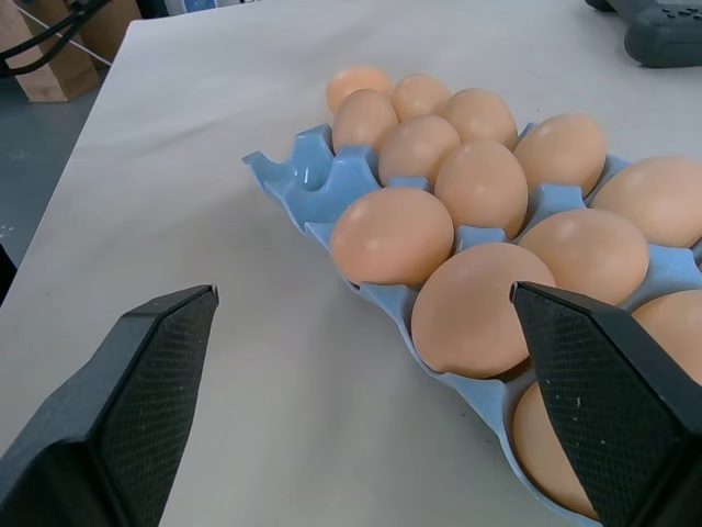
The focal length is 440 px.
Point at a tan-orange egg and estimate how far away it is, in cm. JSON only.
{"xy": [393, 236], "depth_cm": 15.2}
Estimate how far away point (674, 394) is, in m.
0.059
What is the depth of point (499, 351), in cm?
12.6
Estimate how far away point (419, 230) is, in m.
0.153
